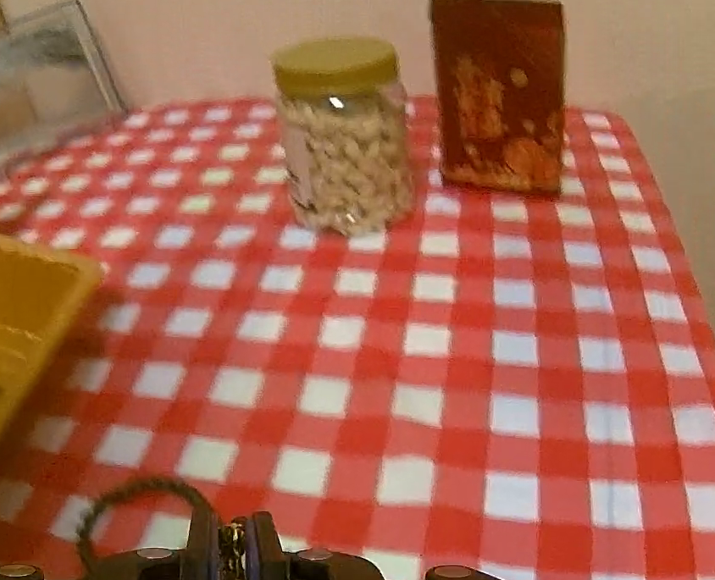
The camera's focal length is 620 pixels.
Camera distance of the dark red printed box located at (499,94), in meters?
0.495
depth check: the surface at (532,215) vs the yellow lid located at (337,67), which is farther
surface at (532,215)
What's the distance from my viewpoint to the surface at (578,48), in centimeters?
67.9
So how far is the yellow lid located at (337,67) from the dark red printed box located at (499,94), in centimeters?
14.2
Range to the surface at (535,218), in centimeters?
51.7
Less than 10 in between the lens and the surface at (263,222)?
No.
